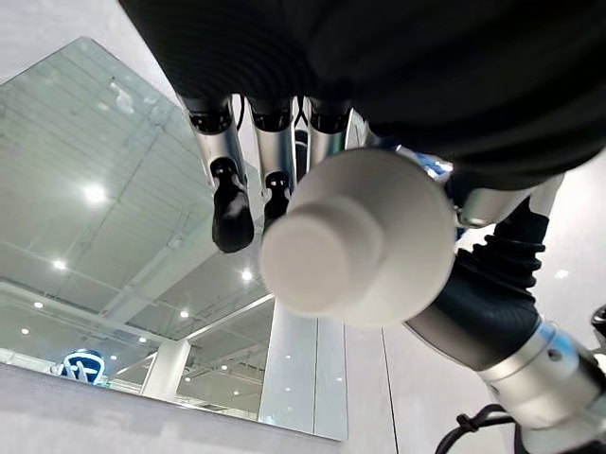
Depth to the spot at (484, 186), please. 93 millimeters.
From the camera's point of view, which is nearer: the spot at (561, 165) or the spot at (490, 413)? The spot at (561, 165).
From this vantage point, how far off is the spot at (160, 64)? 71 millimeters.
The spot at (379, 50) is how far from the camera? 52 millimeters.
Is the spot at (436, 153) farther from the camera than the spot at (531, 376), or is it the other way around? The spot at (531, 376).
